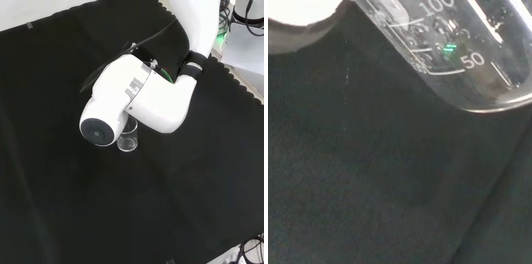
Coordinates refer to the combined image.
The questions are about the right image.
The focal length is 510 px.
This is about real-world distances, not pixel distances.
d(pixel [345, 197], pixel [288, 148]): 51 millimetres
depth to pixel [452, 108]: 345 millimetres
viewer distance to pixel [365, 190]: 324 millimetres
